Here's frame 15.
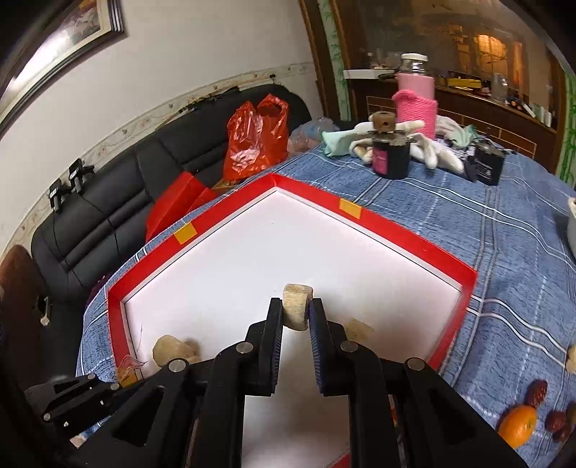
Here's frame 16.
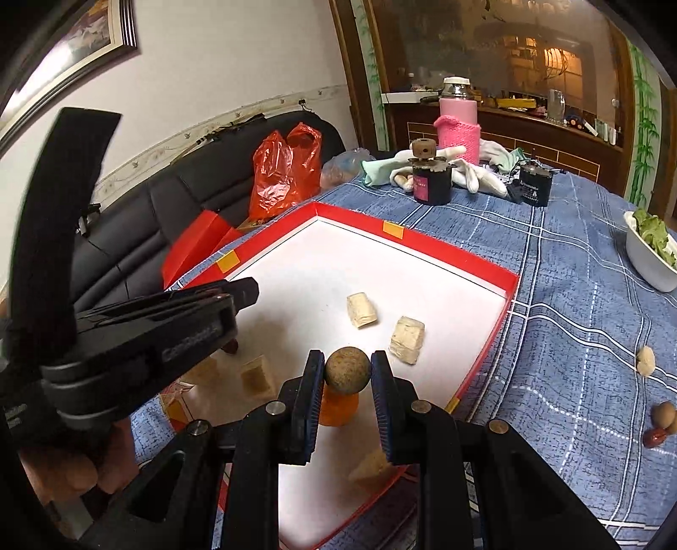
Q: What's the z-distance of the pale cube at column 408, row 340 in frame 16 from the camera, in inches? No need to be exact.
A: 6 in
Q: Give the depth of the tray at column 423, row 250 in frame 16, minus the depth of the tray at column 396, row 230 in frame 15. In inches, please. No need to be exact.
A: 3 in
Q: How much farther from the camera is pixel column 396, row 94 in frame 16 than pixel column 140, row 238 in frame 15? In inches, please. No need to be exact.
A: 7 in
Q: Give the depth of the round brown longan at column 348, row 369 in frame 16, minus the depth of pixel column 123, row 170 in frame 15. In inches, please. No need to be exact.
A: -25 in
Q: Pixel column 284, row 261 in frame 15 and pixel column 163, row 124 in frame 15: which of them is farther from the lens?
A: Pixel column 163, row 124 in frame 15
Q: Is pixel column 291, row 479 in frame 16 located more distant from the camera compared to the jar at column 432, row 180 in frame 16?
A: No
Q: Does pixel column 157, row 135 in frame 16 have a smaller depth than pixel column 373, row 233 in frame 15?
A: No
